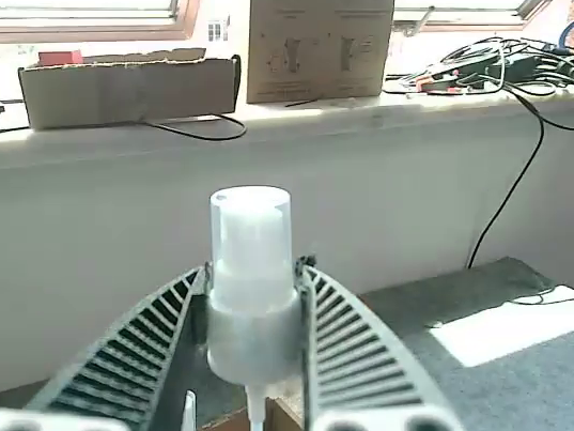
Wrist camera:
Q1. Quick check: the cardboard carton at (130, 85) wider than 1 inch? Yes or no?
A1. yes

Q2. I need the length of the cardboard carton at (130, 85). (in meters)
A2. 0.183 meters

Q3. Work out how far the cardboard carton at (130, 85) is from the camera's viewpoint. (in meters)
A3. 0.408 meters

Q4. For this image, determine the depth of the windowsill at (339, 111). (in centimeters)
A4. 51.7 centimeters

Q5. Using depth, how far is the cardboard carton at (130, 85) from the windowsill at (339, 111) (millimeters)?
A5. 228 millimeters

